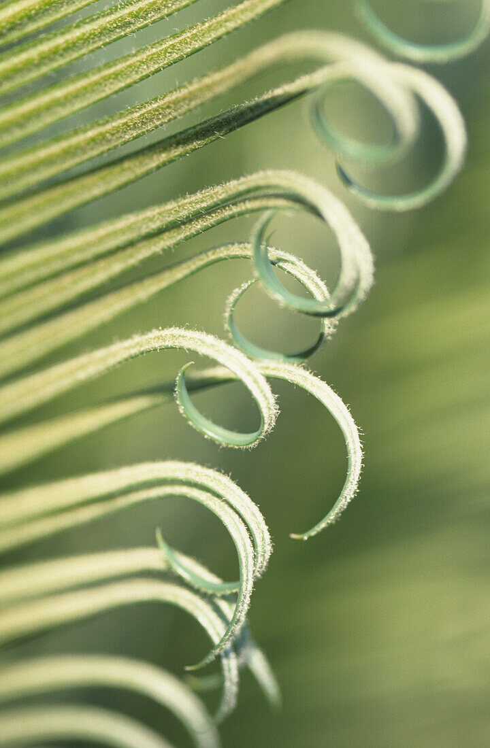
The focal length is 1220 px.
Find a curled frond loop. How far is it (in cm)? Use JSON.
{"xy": [340, 419], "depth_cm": 12.9}
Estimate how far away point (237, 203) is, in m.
0.130
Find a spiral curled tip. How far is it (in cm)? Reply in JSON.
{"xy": [450, 145], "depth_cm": 12.7}
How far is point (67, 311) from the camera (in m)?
0.151
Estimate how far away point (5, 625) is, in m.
0.158
